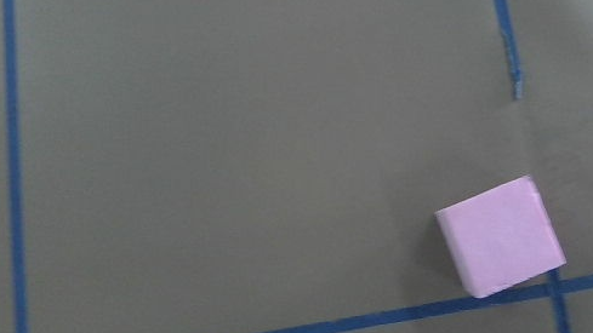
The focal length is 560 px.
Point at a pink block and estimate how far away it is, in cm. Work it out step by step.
Location: (501, 237)
Edges: (452, 257), (548, 219)
Apparent span = √((548 - 452)² + (257 - 219)²) = 103 px
Real span ≈ 6.4 cm
Depth = focal length × real span / apparent span = 560 × 6.4 / 103 = 34.8 cm
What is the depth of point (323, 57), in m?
0.411
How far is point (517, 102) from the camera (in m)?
0.407
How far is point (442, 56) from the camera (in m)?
0.411
